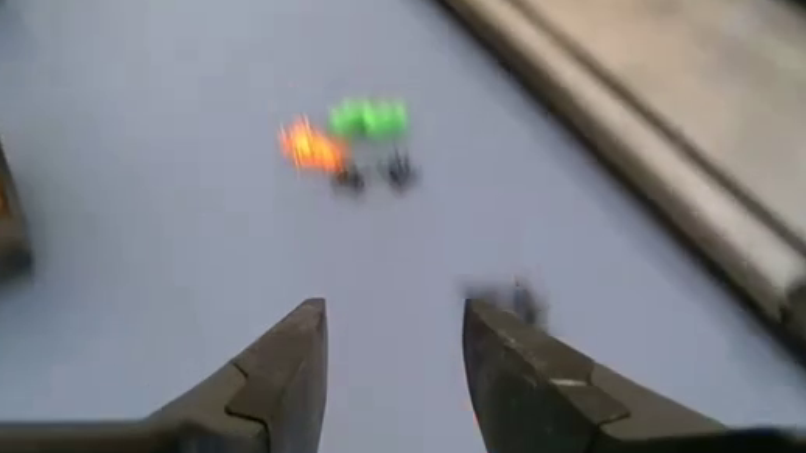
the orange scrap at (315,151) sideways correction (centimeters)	left 3.3
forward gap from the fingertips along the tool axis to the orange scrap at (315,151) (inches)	10.1
